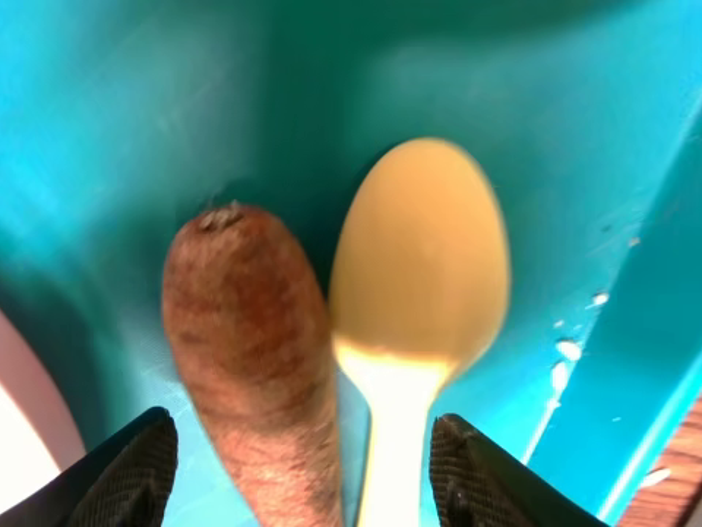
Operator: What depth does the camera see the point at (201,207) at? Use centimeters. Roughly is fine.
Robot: approximately 9 cm
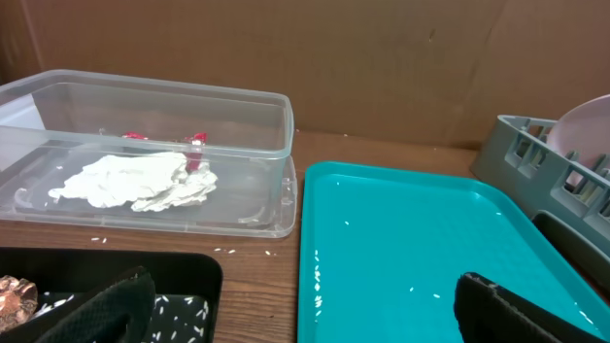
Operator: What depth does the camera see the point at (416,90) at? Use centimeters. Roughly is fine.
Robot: approximately 59 cm
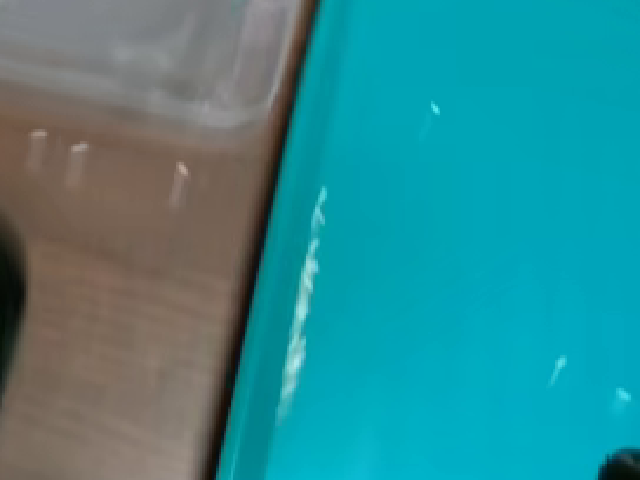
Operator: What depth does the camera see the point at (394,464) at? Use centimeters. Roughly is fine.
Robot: approximately 24 cm
